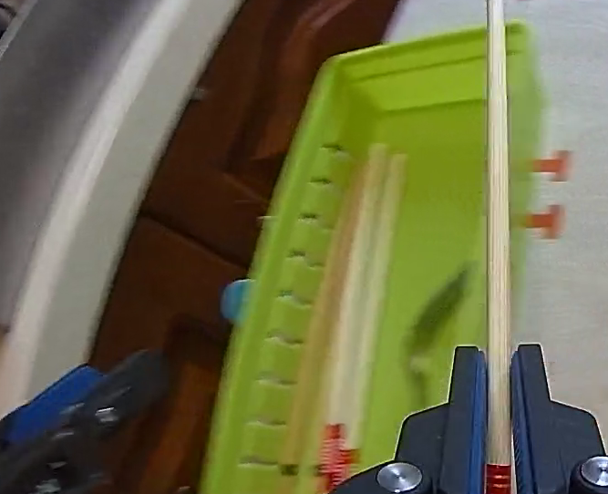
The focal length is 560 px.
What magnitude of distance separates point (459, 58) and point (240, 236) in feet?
0.796

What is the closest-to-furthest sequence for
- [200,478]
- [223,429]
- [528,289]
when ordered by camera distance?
[528,289] < [223,429] < [200,478]

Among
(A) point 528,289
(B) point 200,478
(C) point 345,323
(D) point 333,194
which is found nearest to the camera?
(A) point 528,289

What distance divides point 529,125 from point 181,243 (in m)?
0.265

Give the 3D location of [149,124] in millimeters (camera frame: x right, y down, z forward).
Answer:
(-106, -77, 356)

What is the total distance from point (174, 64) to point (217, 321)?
0.192m

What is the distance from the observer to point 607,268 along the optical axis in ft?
0.652

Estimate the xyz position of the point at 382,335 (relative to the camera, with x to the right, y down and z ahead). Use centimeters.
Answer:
(3.6, 4.2, 25.9)

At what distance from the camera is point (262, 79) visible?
1.467ft

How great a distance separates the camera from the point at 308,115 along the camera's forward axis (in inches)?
11.39

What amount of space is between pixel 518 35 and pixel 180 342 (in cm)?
31.4

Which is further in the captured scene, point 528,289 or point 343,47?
point 343,47

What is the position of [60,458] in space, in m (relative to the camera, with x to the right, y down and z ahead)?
(-0.082, 0.064, 0.157)

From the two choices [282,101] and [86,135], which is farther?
[282,101]

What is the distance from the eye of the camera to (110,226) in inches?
13.52

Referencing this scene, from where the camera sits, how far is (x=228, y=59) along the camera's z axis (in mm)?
415

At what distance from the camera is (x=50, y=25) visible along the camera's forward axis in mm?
349

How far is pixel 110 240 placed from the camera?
0.344 meters

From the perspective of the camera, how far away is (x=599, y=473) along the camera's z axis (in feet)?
0.229

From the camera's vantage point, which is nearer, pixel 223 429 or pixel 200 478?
pixel 223 429

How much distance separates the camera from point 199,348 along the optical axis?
1.401ft

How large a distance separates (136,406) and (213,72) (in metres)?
0.276

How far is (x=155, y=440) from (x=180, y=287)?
4.61 inches
